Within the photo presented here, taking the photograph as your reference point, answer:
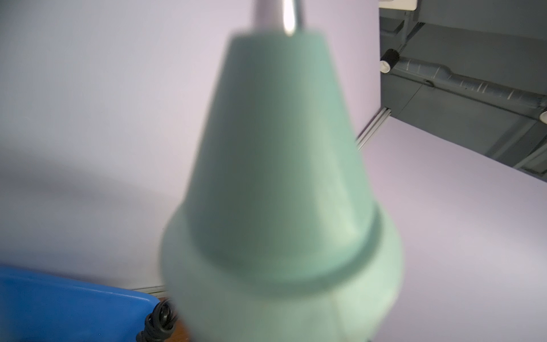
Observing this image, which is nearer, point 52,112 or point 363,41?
point 52,112

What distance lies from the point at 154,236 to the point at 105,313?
150 millimetres

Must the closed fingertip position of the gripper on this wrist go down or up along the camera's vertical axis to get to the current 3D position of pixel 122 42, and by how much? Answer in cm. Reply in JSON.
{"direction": "up", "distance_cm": 22.7}

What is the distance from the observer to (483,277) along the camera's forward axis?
53.5 cm

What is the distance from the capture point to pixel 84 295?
329 mm

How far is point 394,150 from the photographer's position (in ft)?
2.36

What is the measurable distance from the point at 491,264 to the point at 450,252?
8.9 centimetres

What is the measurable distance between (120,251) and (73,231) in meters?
0.10

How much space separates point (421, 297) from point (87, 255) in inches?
34.33

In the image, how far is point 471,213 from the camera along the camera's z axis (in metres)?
0.58

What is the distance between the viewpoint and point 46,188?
285 millimetres

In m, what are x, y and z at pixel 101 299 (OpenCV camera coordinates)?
(-0.311, 0.193, 0.344)

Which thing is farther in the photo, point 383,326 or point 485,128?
point 485,128

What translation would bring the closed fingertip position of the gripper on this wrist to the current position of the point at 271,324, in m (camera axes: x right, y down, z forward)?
(-0.002, 0.029, 0.022)

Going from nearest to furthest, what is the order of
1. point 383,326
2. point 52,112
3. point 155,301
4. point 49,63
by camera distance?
point 49,63
point 52,112
point 155,301
point 383,326

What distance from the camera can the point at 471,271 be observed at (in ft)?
1.80

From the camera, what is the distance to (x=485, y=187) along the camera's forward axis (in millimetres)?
577

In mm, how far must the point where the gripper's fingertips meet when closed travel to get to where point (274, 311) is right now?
35

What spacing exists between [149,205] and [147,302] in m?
0.18

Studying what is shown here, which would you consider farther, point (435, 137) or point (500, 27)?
point (500, 27)

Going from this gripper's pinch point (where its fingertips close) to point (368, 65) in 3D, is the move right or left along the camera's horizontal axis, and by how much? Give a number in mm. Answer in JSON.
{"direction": "right", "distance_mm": 300}

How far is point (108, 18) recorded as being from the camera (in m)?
0.23

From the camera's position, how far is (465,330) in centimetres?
52.8

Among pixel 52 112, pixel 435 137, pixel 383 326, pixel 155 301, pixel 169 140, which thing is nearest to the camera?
pixel 52 112

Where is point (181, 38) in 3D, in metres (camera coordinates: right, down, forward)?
(-0.138, -0.205, 0.287)

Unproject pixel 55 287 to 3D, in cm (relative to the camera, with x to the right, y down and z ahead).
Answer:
(-35.0, 15.2, 30.6)

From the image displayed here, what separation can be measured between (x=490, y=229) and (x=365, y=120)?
495 mm
